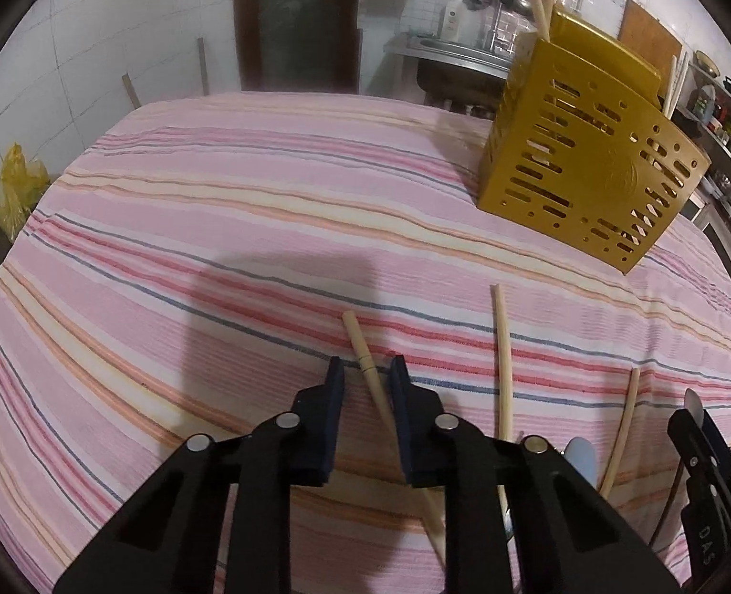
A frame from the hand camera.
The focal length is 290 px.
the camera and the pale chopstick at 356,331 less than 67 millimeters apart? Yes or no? no
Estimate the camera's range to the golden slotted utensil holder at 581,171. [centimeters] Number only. 13.5
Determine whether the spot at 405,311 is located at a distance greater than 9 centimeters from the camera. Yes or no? yes
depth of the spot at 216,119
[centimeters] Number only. 24.2
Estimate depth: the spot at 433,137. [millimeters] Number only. 234
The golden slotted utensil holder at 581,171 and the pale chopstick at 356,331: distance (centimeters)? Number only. 16.8
